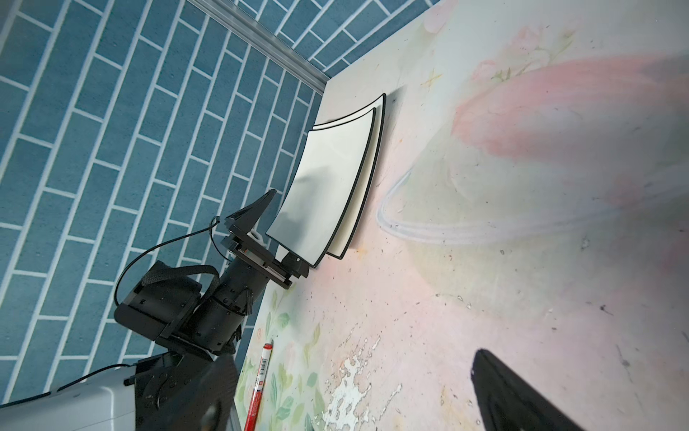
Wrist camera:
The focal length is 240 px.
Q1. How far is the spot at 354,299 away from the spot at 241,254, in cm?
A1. About 14.9 centimetres

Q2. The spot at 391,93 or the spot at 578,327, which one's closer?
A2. The spot at 578,327

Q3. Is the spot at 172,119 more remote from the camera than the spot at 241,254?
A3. Yes

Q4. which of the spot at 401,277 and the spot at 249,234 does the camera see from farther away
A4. The spot at 249,234

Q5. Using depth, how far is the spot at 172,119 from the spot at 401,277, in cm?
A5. About 51.0 centimetres

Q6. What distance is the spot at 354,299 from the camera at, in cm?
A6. About 31.0 centimetres

